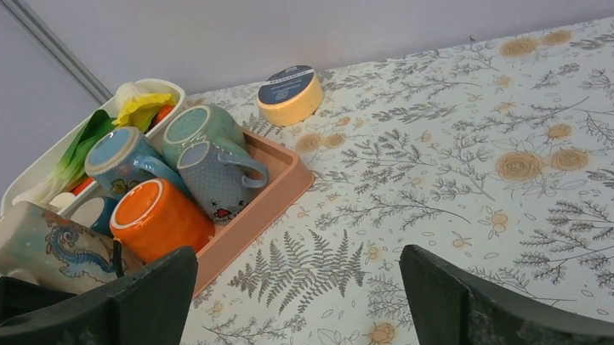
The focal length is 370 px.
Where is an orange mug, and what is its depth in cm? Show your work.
Pixel: (160, 223)
Endpoints: (136, 253), (185, 196)
Size in pixels = sqrt((185 - 136)^2 + (253 - 196)^2) = 75 px
Real size: about 8.1 cm
Distance = focal length * real size / size in pixels = 370 * 8.1 / 75 = 40.0 cm
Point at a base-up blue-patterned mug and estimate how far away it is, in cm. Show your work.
Pixel: (223, 189)
Endpoints: (192, 144), (248, 203)
Size in pixels = sqrt((248 - 192)^2 + (203 - 144)^2) = 81 px
Real size: about 9.2 cm
Distance = focal length * real size / size in pixels = 370 * 9.2 / 81 = 42.0 cm
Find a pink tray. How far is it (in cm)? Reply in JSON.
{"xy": [290, 174], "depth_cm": 43.6}
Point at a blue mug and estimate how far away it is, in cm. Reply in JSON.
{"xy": [93, 214], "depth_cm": 47.8}
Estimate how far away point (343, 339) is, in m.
0.320
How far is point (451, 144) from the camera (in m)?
0.406
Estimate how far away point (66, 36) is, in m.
0.782
